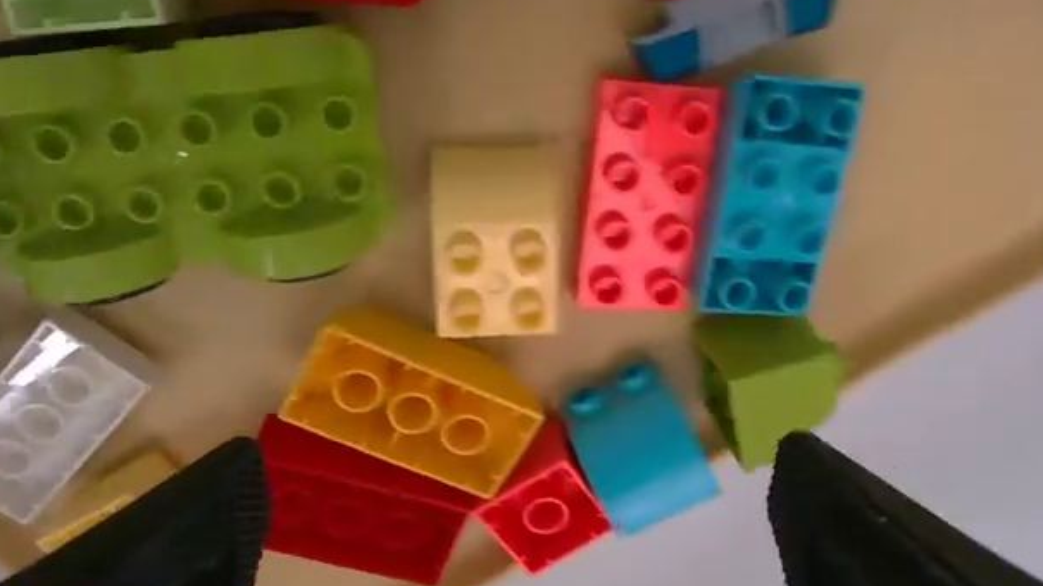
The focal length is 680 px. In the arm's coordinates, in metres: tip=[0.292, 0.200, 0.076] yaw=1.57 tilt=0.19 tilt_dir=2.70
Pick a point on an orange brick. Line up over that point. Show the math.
Orange brick: at (412, 402)
Where the gripper would land: (497, 273)
Error right in the image ≈ -0.024 m
Error up in the image ≈ -0.041 m
Image right, in the arm's axes = (cos(yaw), sin(yaw)) = (cos(1.57), sin(1.57)) = (0.001, 1.000)
Image up, in the arm's axes = (-sin(yaw), cos(yaw)) = (-1.000, 0.001)
Move = error right · image right + error up · image up = -0.024 · (0.001, 1.000) + (-0.041) · (-1.000, 0.001) = (0.041, -0.024) m
New position = tip + move = (0.292, 0.200) + (0.041, -0.024) = (0.333, 0.176) m
Distance to move = √(0.041² + (-0.024)²) = 0.048 m
Already lined up (within 0.02 m)? 0.048 ≥ 0.02, so no
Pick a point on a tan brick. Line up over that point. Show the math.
Tan brick: at (495, 242)
Where the gripper would land: (497, 273)
Error right in the image ≈ 0.000 m
Error up in the image ≈ 0.008 m
Image right, in the arm's axes = (cos(yaw), sin(yaw)) = (cos(1.57), sin(1.57)) = (0.001, 1.000)
Image up, in the arm's axes = (-sin(yaw), cos(yaw)) = (-1.000, 0.001)
Move = error right · image right + error up · image up = 0.000 · (0.001, 1.000) + 0.008 · (-1.000, 0.001) = (-0.008, 0.000) m
New position = tip + move = (0.292, 0.200) + (-0.008, 0.000) = (0.284, 0.200) m
Distance to move = √((-0.008)² + 0.000²) = 0.008 m
Already lined up (within 0.02 m)? 0.008 < 0.02, so yes
